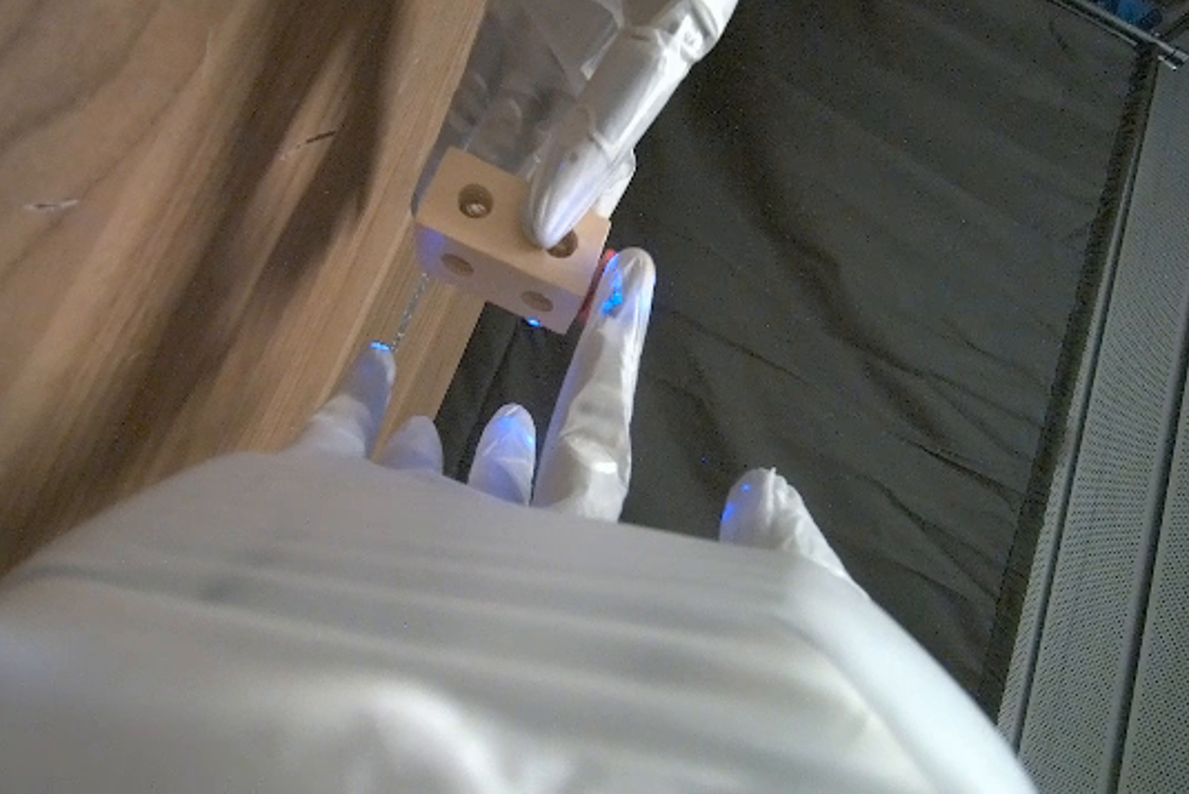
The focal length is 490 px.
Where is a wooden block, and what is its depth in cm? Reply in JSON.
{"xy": [478, 252], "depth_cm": 13.6}
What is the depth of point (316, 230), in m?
0.244
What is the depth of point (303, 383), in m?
0.289
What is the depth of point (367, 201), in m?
0.279
